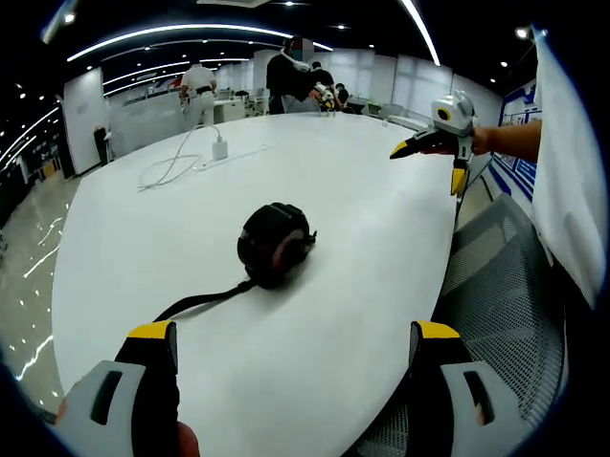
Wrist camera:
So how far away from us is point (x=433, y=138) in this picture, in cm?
30.9 centimeters or so.

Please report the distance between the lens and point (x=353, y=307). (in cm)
Close to 22.1 centimeters.

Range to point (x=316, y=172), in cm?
49.6 centimeters.

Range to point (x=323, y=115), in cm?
Its depth is about 137.0 centimeters.

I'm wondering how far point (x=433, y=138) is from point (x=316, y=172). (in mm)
It comes to 292 millimeters.

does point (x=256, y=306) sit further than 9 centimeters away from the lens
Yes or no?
yes

